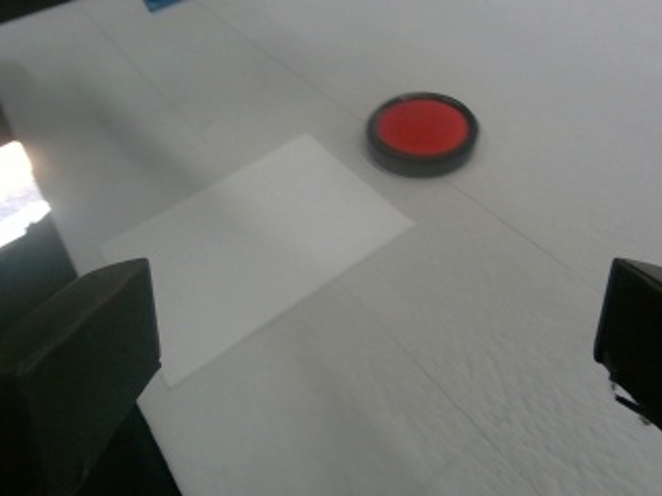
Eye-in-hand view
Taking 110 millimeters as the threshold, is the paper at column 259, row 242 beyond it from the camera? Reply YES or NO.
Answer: YES
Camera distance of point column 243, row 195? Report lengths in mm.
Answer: 273
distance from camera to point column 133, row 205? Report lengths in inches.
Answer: 11
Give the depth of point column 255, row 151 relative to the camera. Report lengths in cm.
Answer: 30
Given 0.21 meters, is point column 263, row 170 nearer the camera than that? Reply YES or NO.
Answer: NO
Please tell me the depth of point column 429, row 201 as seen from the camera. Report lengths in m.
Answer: 0.26
